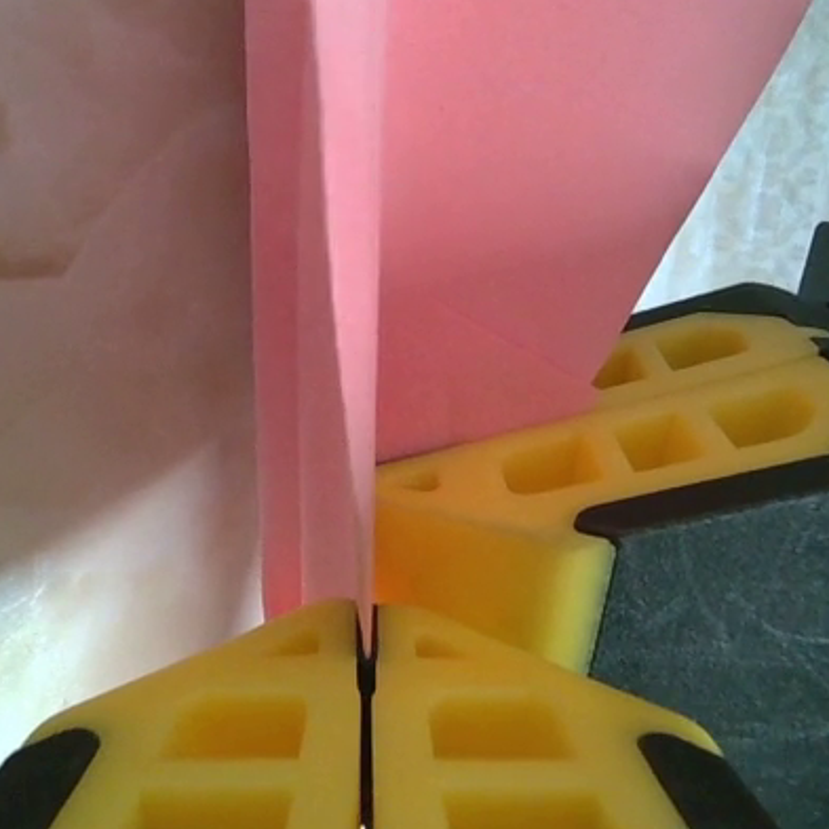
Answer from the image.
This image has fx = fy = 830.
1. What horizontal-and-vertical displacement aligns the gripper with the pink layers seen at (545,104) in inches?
The lateral and vertical move bringing the gripper in line with the pink layers seen at (545,104) is 0.8 inches right and 2.1 inches up.
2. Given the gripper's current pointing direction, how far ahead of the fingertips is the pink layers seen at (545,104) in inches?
In the pointing direction, the distance still to close between the jaws and the pink layers seen at (545,104) is 1.2 inches.
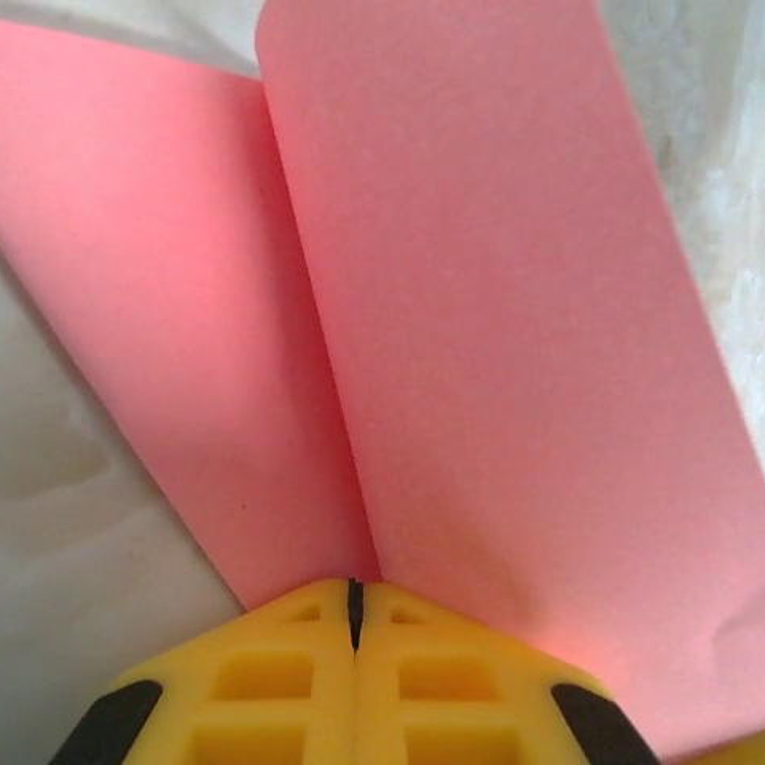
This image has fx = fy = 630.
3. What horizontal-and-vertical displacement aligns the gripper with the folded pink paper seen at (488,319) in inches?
The lateral and vertical move bringing the gripper in line with the folded pink paper seen at (488,319) is 0.6 inches right and 1.9 inches up.
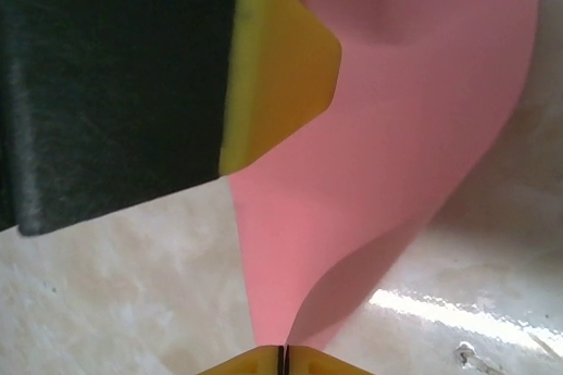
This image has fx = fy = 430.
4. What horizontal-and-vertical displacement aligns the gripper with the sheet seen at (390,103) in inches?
The lateral and vertical move bringing the gripper in line with the sheet seen at (390,103) is 1.1 inches right and 1.9 inches up.
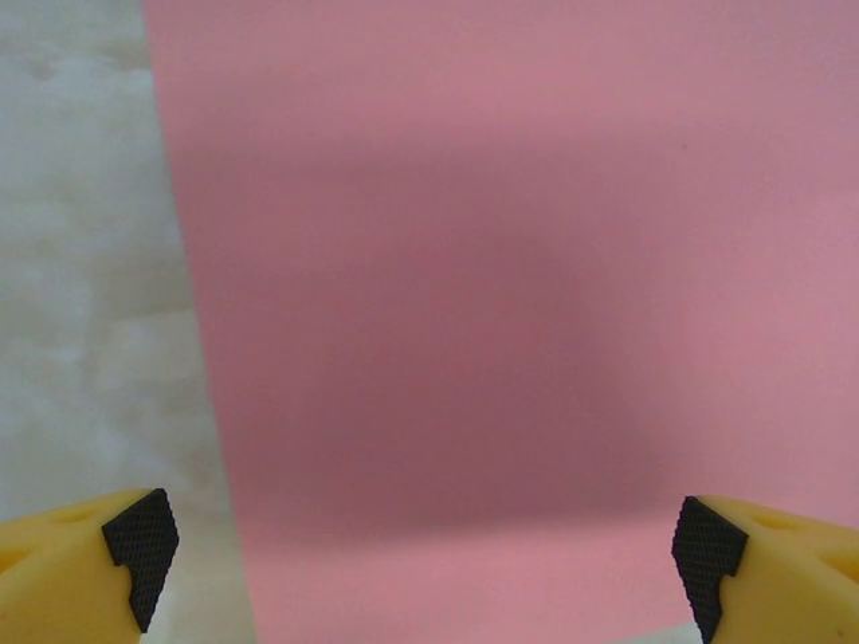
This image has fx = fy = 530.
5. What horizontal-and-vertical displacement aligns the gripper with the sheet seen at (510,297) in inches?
The lateral and vertical move bringing the gripper in line with the sheet seen at (510,297) is 0.8 inches right and 0.9 inches up.
